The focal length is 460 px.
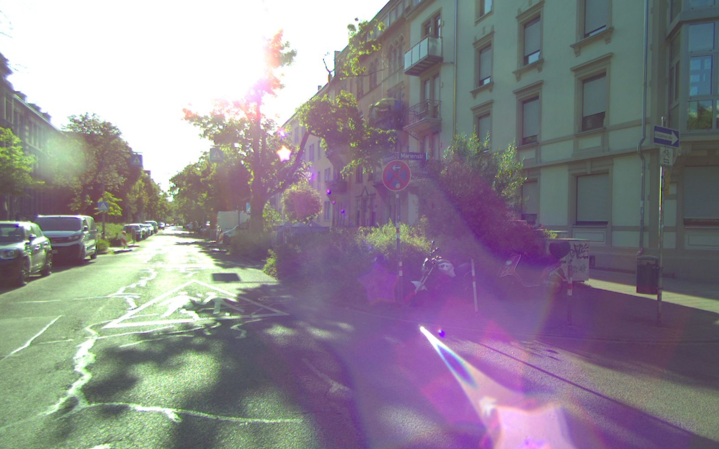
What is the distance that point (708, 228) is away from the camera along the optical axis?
1379cm

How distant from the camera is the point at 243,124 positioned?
2504cm

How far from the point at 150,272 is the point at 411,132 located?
20098 millimetres

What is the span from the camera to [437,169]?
11036 millimetres

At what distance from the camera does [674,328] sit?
24.0 feet

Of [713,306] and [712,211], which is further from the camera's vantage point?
[712,211]

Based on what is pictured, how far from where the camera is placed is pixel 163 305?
316 inches

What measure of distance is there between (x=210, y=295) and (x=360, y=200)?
28.8m

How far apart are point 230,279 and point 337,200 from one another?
1213 inches

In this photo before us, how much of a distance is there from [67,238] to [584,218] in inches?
753

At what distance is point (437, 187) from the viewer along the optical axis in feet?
37.7

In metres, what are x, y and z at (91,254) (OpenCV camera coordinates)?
(-10.66, 1.15, 18.19)

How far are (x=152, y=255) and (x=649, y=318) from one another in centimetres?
1674

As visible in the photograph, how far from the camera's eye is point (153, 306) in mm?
8038

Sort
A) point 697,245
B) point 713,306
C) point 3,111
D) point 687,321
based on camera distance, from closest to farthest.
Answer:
1. point 687,321
2. point 713,306
3. point 697,245
4. point 3,111

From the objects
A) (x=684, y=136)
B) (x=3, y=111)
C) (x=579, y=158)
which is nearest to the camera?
(x=684, y=136)

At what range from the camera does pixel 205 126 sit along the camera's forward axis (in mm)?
24365

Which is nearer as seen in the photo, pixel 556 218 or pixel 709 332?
pixel 709 332

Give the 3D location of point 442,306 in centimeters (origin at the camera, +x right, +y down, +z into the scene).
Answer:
(155, 148, 861)

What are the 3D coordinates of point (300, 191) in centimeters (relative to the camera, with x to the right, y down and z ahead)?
(-448, -238, 3476)

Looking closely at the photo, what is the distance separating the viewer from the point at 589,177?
661 inches

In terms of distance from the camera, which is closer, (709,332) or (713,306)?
(709,332)

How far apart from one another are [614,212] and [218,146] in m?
21.9
